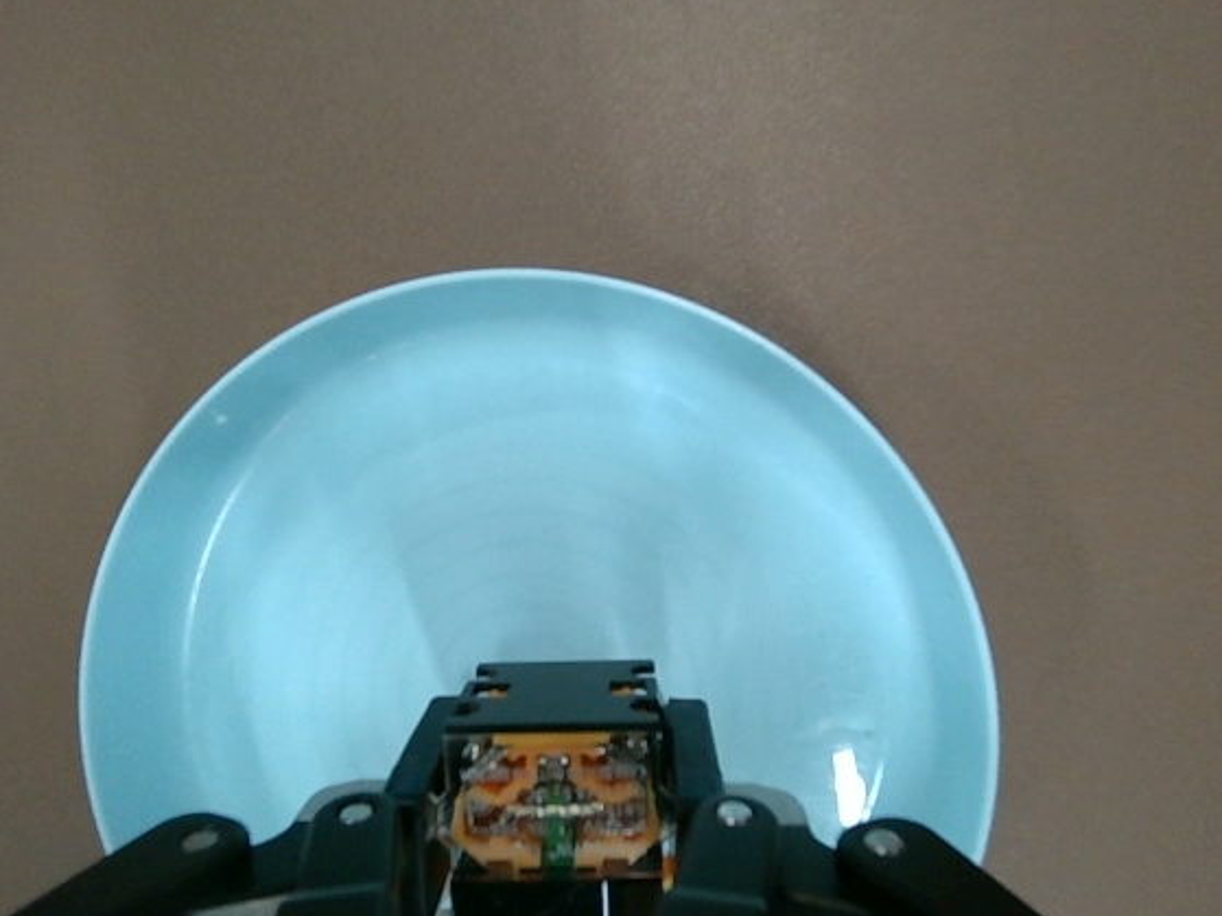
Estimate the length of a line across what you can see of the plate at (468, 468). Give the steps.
True size ≈ 17.2 cm
Edges: (104, 557), (961, 566)
Size in the image = √((961 − 104)² + (566 − 557)²) = 857 px
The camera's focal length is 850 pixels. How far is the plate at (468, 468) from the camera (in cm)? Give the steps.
Depth = focal length × true size / size in the image = 850 × 17.2 / 857 = 17.1 cm
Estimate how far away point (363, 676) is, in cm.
18.9
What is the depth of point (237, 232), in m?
0.185
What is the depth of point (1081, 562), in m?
0.177
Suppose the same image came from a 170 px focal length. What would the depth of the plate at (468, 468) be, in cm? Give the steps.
Depth = focal length × true size / size in the image = 170 × 17.2 / 857 = 3.4 cm
